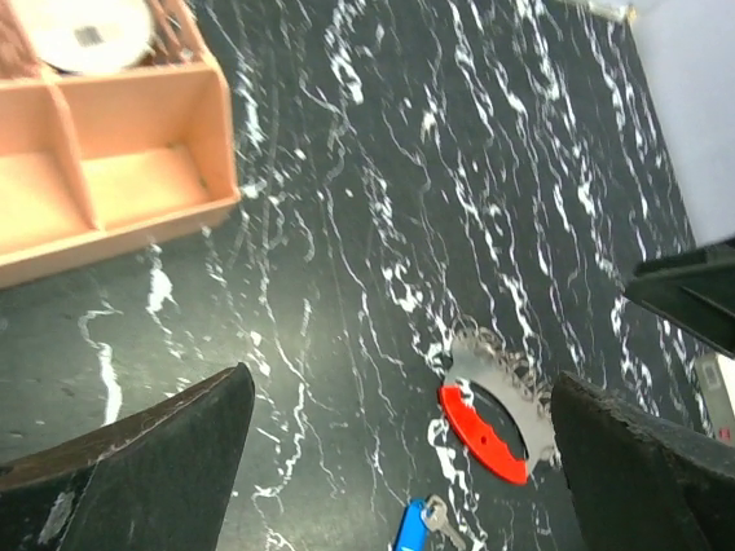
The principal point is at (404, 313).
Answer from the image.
> x, y, z in millimeters of the blue key relative to the camera (x right, y down, z forward)?
(4, 170, 373)
